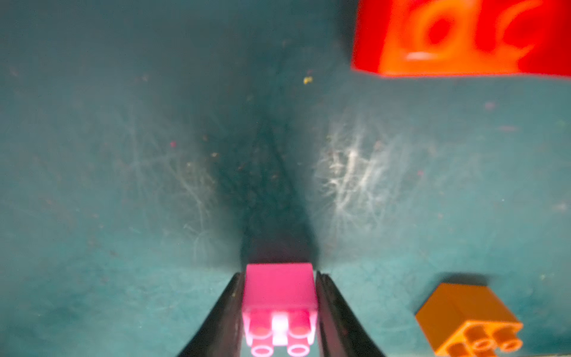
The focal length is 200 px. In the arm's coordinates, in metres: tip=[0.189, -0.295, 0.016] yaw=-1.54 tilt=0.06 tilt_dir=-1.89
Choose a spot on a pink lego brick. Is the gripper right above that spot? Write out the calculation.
Pink lego brick: at (279, 293)
Spot straight below the gripper: (282, 285)
Gap right in the image ≈ -0.001 m
Gap up in the image ≈ 0.007 m (as if seen from straight overhead; perspective puts the point's pixel below the landing spot)
Image right, in the arm's axes = (cos(yaw), sin(yaw)) = (cos(-1.54), sin(-1.54)) = (0.031, -1.000)
Image up, in the arm's axes = (-sin(yaw), cos(yaw)) = (1.000, 0.031)
Move = gap right × image right + gap up × image up = -0.001 × (0.031, -1.000) + 0.007 × (1.000, 0.031) = (0.007, 0.001) m
Target = tip + move = (0.189, -0.295) + (0.007, 0.001) = (0.196, -0.294) m
Distance to move = √(0.007² + 0.001²) = 0.007 m
Lined up (within 0.02 m)? 0.007 < 0.02, so yes
